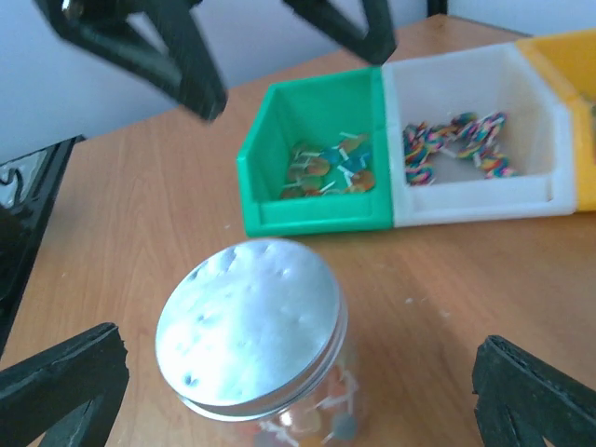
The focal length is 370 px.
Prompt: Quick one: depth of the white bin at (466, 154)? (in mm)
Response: 343 millimeters.

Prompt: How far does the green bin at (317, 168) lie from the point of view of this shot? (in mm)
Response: Maybe 385 millimeters.

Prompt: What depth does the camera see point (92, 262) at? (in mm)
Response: I'd say 374 millimeters.

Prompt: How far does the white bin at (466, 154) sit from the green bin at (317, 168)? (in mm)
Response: My estimate is 145 millimeters.

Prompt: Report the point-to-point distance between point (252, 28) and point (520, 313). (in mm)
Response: Just about 620 millimeters.

